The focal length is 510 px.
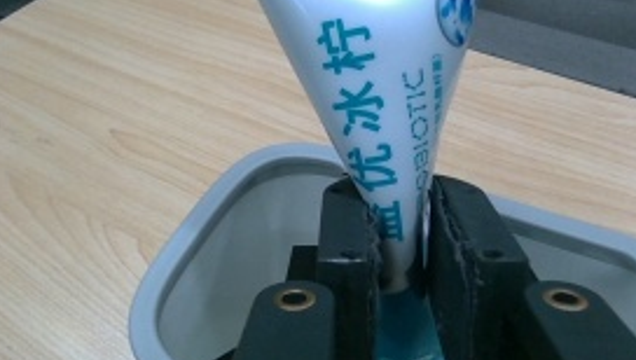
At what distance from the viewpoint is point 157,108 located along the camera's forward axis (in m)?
0.328

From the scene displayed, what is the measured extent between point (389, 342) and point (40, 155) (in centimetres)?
27.6

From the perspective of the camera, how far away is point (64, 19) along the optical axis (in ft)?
1.303

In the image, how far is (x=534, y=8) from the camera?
1.423m

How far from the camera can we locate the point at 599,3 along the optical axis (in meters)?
1.432

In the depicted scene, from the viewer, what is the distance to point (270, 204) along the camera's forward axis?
15.3 centimetres

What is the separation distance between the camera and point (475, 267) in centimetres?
7.2

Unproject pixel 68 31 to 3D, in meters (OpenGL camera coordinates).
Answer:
(-0.181, 0.109, -0.387)

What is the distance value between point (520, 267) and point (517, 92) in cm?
28.8

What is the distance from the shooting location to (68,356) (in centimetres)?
22.7

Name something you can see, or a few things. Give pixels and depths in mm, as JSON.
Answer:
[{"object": "white toothpaste tube", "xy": [375, 47], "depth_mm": 73}, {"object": "grey holder", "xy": [199, 246], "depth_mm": 135}]

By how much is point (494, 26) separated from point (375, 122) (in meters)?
1.441

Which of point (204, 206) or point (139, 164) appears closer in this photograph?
point (204, 206)

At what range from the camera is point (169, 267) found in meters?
0.125

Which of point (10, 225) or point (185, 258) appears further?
point (10, 225)

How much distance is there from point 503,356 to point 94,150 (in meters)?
0.284

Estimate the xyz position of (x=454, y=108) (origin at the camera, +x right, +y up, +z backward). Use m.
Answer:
(0.088, 0.046, -0.321)
